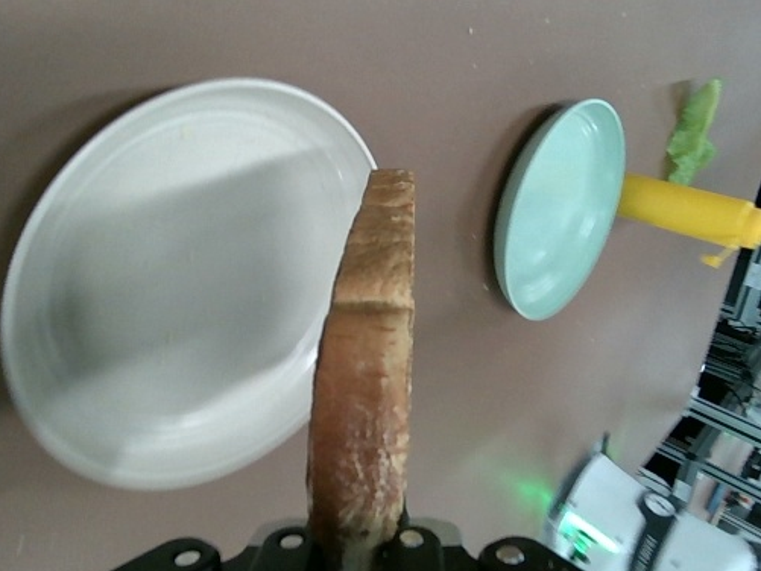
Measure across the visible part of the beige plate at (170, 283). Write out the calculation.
Actual size ≈ 19.0 cm
Edges: (118, 486), (228, 80)
Apparent size = √((228 − 118)² + (486 − 80)²) = 421 px
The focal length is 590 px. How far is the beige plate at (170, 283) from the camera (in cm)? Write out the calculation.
Distance from the camera = focal length × actual size / apparent size = 590 × 19.0 / 421 = 26.6 cm
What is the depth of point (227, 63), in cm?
27.0
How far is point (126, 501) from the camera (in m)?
0.305
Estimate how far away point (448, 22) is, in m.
0.373
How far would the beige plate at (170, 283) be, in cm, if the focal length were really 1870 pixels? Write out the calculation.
Distance from the camera = focal length × actual size / apparent size = 1870 × 19.0 / 421 = 84.4 cm
